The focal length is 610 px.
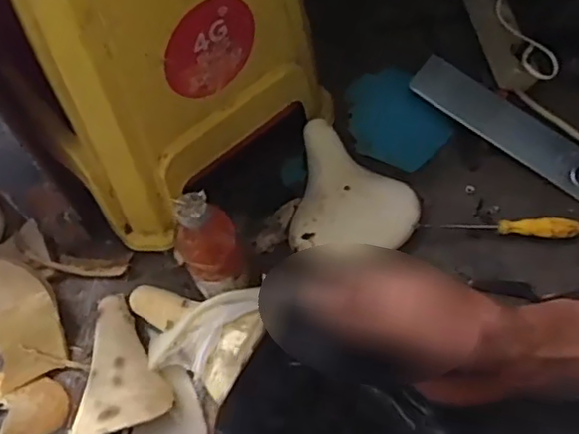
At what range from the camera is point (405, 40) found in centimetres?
101.9

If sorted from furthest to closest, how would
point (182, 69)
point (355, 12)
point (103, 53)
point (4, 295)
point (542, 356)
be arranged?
point (355, 12) > point (4, 295) > point (182, 69) > point (103, 53) > point (542, 356)

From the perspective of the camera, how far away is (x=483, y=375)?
0.355 metres

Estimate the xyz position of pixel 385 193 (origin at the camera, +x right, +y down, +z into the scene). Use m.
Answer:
(0.128, -0.032, 0.822)

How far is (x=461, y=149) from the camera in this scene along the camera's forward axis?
0.890 meters

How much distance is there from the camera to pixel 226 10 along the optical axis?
2.138ft

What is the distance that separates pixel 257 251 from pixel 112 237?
0.669ft

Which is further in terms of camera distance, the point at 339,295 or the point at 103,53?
the point at 103,53

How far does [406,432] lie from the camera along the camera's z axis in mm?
314

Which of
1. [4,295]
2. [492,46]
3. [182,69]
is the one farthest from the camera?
[492,46]

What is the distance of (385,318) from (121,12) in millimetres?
375

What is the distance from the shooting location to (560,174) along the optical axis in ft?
2.868

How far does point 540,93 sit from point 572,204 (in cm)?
19.6

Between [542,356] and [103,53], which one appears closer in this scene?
[542,356]

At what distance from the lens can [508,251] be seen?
32.39 inches

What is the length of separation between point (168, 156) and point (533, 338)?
1.581ft

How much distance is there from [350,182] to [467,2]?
382 mm

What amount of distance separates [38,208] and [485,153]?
61.2 cm

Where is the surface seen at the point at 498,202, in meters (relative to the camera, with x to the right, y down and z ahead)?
(0.296, -0.021, 0.868)

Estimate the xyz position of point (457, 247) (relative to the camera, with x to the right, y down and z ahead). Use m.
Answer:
(0.228, 0.042, 0.828)

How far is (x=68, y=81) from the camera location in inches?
23.83

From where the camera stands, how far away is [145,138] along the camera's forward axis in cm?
68.5
